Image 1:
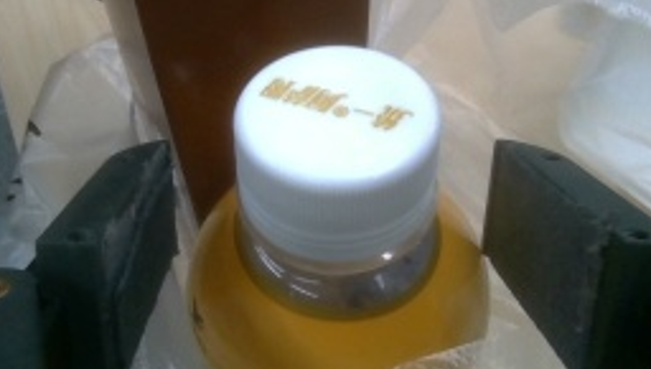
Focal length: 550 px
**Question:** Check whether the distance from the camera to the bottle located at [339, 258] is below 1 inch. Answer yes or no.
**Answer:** No

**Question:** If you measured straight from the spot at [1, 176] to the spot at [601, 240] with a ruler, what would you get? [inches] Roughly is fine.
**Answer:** Approximately 48 inches.

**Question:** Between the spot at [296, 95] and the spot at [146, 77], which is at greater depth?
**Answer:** The farther one is the spot at [146, 77].

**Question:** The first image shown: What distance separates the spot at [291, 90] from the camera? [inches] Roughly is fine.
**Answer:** The camera is 3 inches from the spot at [291, 90].

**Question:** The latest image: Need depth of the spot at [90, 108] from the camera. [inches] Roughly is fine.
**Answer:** Estimated at 10 inches.

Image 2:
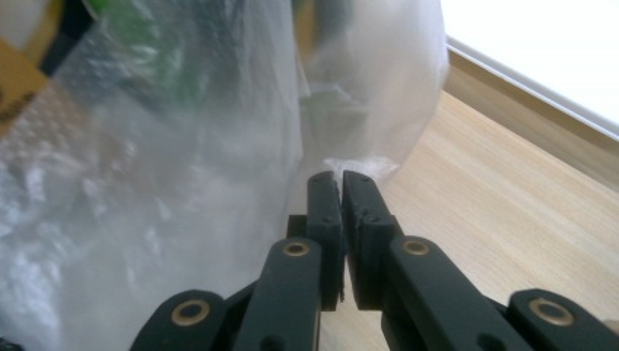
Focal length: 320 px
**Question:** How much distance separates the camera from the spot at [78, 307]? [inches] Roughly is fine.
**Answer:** Around 6 inches.

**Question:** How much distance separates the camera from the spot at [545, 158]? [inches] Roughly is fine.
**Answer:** Maybe 7 inches.

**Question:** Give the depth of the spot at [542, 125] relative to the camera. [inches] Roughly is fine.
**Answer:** About 7 inches from the camera.

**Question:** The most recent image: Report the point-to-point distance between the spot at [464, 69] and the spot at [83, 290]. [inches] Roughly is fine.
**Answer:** Just about 9 inches.

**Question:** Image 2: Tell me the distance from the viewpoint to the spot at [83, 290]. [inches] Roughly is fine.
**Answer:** About 6 inches.

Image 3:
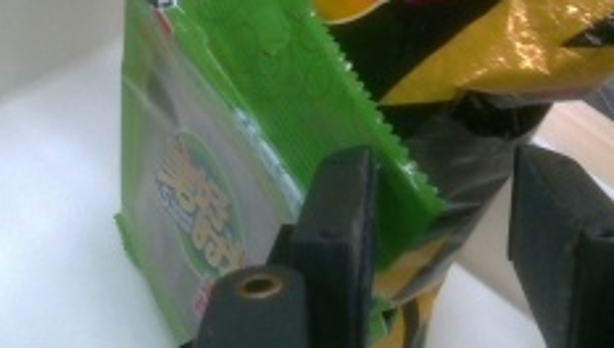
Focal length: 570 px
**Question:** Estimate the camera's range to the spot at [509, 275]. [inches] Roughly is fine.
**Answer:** Approximately 10 inches.

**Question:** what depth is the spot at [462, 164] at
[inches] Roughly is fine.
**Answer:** 6 inches from the camera.

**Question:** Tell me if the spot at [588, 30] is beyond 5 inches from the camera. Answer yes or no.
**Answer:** No

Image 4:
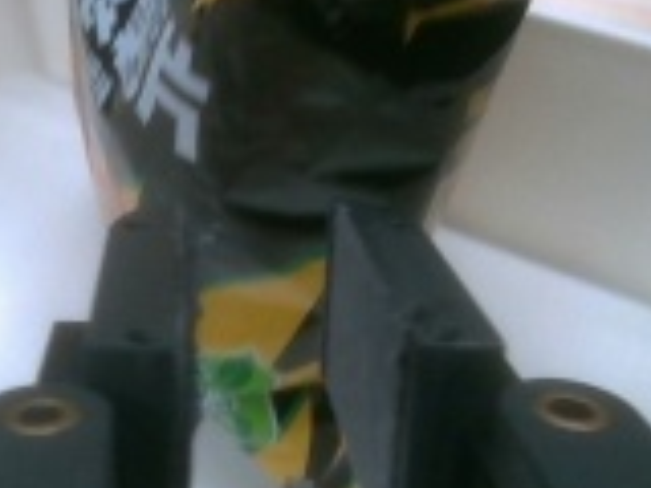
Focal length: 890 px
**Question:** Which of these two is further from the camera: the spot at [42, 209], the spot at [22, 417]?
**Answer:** I'd go with the spot at [42, 209].

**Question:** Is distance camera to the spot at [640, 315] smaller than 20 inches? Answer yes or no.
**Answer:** Yes

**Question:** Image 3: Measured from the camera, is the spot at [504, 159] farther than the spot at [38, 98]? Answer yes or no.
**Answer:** No

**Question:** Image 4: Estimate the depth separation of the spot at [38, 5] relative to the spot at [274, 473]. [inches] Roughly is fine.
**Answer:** 4 inches behind.

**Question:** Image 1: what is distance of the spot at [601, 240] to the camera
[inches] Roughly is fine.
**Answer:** 3 inches, roughly.

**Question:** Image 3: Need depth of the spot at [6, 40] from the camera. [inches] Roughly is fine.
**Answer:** It's about 10 inches away.

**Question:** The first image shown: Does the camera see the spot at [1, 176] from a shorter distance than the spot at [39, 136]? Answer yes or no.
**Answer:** No

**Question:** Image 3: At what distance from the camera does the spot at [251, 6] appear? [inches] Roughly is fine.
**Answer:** Somewhere near 6 inches.

